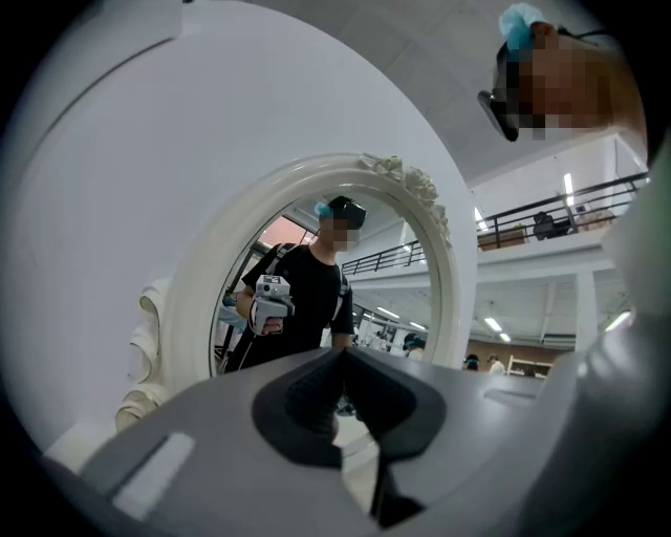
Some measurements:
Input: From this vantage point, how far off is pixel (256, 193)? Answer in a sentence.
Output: The camera depth at pixel (256, 193) is 173 millimetres.
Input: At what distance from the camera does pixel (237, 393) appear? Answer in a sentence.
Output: The camera sees pixel (237, 393) at a depth of 48 millimetres.
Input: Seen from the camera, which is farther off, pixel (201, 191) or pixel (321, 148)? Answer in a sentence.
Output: Given pixel (201, 191) and pixel (321, 148), the farther one from the lens is pixel (321, 148).
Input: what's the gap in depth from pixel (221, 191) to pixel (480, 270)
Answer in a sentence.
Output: From the viewpoint, pixel (480, 270) is farther than pixel (221, 191) by approximately 1940 millimetres.
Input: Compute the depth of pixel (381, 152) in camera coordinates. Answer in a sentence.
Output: The estimated depth of pixel (381, 152) from the camera is 302 millimetres.
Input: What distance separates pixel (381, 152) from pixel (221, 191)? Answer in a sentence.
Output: The segment joining pixel (381, 152) and pixel (221, 191) has a length of 322 millimetres.
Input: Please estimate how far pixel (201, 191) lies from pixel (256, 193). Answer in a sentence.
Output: distance from pixel (201, 191) to pixel (256, 193) is roughly 72 millimetres
